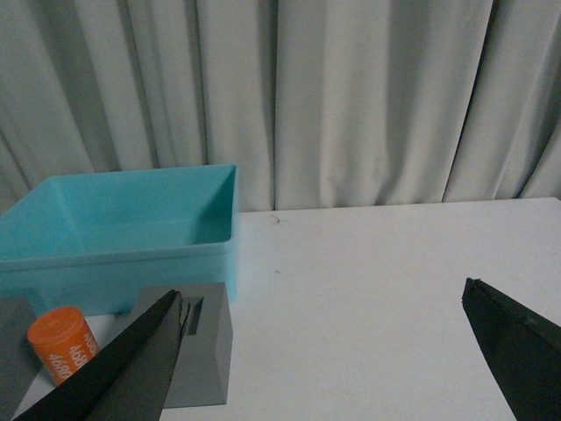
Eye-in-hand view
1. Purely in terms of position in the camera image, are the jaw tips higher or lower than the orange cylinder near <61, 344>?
higher
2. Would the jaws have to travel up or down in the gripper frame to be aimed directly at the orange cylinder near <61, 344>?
down
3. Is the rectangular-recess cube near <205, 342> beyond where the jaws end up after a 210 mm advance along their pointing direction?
no
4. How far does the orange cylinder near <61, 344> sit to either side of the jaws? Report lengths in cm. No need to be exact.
left: 21
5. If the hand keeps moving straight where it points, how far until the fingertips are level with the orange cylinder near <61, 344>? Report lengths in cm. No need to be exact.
14
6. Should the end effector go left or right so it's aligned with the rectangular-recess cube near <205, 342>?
left
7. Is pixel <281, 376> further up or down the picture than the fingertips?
down
